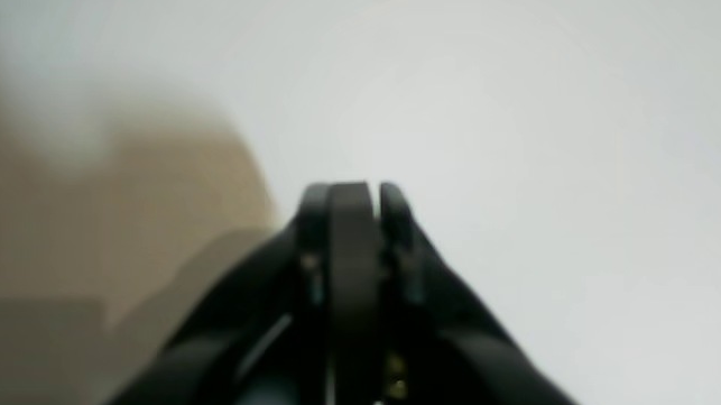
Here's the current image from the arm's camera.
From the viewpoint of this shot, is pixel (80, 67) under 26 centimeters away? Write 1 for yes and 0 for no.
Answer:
1
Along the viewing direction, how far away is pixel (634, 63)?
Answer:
approx. 16.4 centimeters
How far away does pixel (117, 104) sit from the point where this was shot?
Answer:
approx. 17.5 centimeters
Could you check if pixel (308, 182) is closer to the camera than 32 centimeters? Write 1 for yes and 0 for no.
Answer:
1
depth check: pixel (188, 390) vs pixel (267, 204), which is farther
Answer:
pixel (267, 204)
